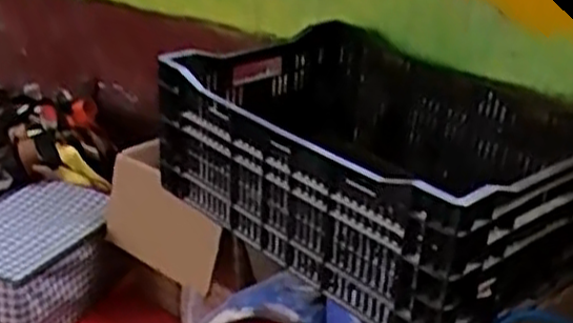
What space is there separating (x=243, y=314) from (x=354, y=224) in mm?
309

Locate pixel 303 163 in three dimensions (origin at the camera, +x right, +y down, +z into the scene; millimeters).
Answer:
(22, 3, 1045)

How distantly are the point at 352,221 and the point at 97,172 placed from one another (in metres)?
0.985

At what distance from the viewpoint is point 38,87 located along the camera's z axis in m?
2.513

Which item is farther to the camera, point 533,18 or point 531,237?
point 533,18

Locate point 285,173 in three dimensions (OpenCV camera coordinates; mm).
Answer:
(-1, 16, 1086)

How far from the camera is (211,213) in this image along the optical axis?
1.269m

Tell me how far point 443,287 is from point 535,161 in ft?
1.243

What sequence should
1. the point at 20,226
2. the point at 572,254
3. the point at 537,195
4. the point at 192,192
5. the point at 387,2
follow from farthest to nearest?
1. the point at 20,226
2. the point at 387,2
3. the point at 192,192
4. the point at 572,254
5. the point at 537,195

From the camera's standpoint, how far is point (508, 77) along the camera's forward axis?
1286 mm

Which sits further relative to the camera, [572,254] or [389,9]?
[389,9]

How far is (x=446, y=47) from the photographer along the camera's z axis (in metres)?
1.392

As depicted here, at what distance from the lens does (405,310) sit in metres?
0.956

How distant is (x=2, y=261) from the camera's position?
156.8 cm

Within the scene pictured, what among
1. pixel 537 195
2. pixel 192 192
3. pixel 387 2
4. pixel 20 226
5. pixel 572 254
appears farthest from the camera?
pixel 20 226

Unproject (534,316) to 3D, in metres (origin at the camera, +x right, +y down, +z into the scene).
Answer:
(0.337, 0.210, 1.077)

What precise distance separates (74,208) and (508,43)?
3.298ft

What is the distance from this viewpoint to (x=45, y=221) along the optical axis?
5.448ft

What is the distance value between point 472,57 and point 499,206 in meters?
0.493

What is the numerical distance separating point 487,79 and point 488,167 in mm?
159

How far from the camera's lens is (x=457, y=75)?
1306 millimetres

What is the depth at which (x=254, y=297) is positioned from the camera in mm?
1230
